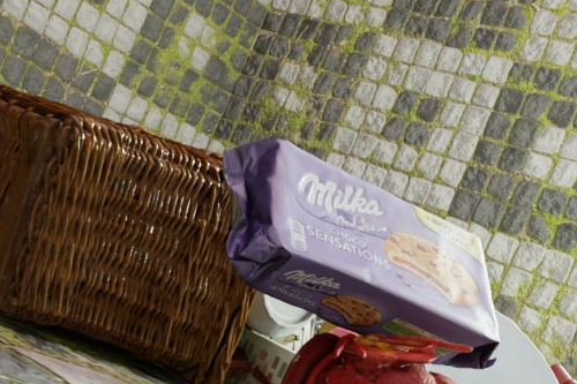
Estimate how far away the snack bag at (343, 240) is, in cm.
68.2
